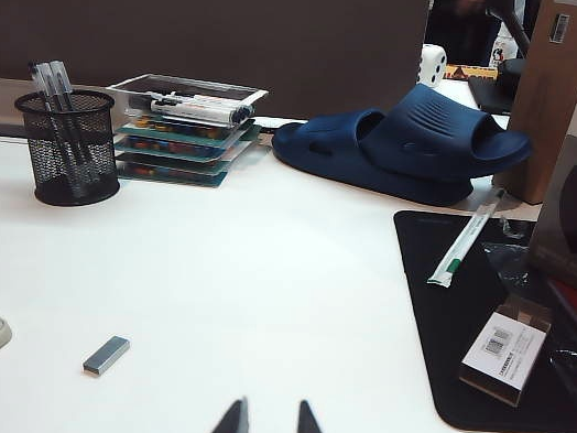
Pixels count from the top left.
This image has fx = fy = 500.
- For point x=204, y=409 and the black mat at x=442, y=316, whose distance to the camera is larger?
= black mat at x=442, y=316
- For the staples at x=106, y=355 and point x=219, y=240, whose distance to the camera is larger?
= point x=219, y=240
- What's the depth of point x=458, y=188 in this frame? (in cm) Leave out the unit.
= 56.6
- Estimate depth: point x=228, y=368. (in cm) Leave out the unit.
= 33.0
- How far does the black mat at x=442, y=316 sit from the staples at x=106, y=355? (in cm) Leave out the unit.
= 24.1
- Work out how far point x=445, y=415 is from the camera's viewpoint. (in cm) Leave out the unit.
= 29.9
